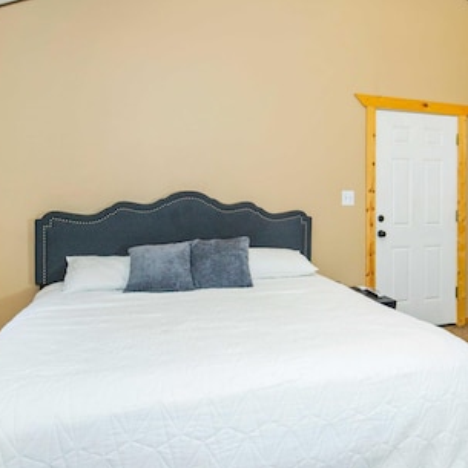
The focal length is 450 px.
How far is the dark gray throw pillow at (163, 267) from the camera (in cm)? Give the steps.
Edge pixels: (126, 283), (193, 282)
Actual size ~ 38.6 cm
Size in pixels = sqrt((193 - 126)**2 + (283 - 282)**2) = 67 px
Distance from the camera = focal length * actual size / size in pixels = 450 * 38.6 / 67 = 259.3 cm
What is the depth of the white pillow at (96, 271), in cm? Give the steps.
Edge pixels: (65, 274), (129, 274)
Actual size ~ 37.0 cm
Size in pixels = 129 - 65 = 64 px
Distance from the camera = focal length * actual size / size in pixels = 450 * 37.0 / 64 = 260.2 cm
